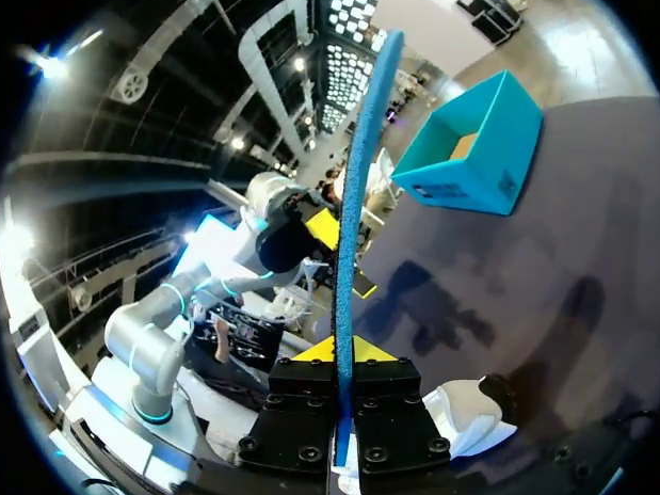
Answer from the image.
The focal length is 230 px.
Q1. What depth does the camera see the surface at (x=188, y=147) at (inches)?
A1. 183.5 in

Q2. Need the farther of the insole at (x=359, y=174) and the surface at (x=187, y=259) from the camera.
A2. The surface at (x=187, y=259)

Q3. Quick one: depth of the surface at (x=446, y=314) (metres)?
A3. 0.344 m

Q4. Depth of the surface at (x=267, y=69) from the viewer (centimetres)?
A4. 455.6 cm

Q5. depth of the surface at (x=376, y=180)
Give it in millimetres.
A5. 2138 mm

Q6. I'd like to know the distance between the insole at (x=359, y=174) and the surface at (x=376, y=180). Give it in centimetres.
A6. 221.1 cm

